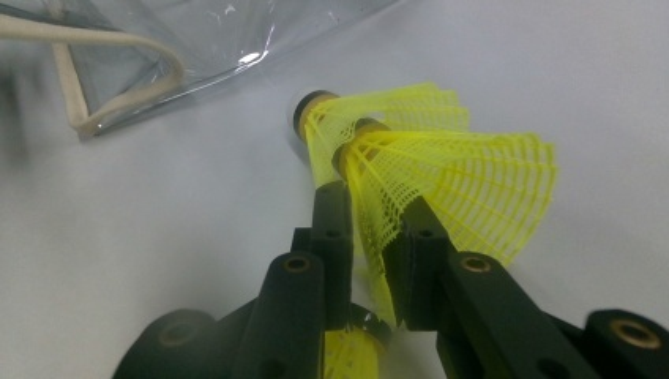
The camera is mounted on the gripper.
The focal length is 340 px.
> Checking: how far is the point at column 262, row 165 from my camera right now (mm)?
Around 171 mm.
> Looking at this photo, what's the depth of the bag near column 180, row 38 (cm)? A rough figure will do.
Around 23 cm.
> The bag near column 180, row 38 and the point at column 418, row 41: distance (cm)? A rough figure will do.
Around 16 cm.
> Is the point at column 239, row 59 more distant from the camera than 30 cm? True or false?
False.
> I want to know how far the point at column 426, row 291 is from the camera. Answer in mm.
Around 73 mm.
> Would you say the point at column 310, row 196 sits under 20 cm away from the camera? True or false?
True.
